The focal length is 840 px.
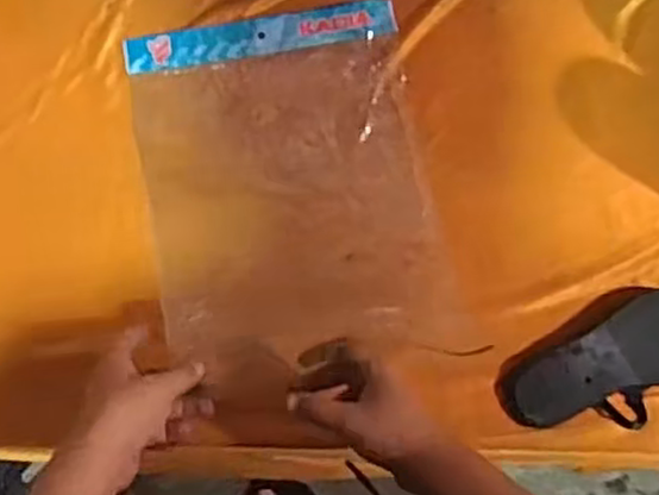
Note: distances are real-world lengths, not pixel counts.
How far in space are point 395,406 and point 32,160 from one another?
1.490ft

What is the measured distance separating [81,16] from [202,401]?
0.45 meters

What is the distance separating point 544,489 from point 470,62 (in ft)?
2.78

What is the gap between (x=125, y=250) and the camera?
84.1 cm

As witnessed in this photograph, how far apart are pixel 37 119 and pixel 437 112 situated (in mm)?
422

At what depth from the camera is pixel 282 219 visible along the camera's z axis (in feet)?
2.79

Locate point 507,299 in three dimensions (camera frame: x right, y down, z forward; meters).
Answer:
(0.179, 0.051, 0.863)

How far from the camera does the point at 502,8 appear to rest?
0.92m

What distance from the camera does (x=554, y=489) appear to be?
1459 millimetres

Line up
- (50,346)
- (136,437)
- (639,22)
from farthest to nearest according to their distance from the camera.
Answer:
1. (639,22)
2. (50,346)
3. (136,437)

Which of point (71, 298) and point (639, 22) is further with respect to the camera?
point (639, 22)

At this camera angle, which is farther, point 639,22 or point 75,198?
point 639,22

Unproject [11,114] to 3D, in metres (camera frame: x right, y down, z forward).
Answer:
(-0.331, -0.138, 0.847)

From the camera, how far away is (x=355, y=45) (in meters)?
0.89

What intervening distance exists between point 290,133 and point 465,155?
0.614 ft

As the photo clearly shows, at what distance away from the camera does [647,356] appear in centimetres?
83.4

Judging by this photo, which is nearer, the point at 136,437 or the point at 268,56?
the point at 136,437

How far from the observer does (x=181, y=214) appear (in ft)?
2.78

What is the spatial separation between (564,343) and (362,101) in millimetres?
319

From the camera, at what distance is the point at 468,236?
87.1cm

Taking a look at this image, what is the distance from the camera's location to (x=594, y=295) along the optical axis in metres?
0.88

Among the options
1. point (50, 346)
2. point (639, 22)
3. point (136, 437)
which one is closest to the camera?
point (136, 437)

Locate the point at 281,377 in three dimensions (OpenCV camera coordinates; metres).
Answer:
(-0.047, 0.123, 0.804)
